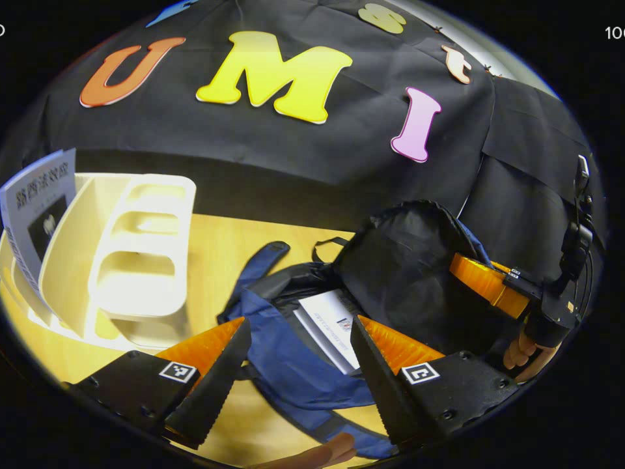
Find the depth of the spot at x=381, y=199. (in centimeters) About 61.7 centimeters from the camera.
Find the depth of the spot at x=344, y=150. (in centimeters) About 51.6 centimeters from the camera.
Find the depth of the spot at x=325, y=236. (in centimeters) About 64.7 centimeters from the camera.
Find the depth of the spot at x=389, y=355. (in centimeters) About 8.4 centimeters from the camera.
